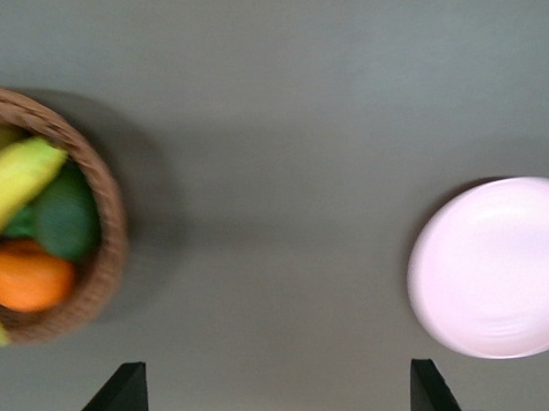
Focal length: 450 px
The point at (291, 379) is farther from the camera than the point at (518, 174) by 7.7 cm.
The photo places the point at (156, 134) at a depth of 45.3 cm.
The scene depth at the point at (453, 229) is 44.1 cm.
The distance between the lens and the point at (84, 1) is 42.8 cm.
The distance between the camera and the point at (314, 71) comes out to 42.5 cm.
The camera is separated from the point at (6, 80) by 45.2 cm.
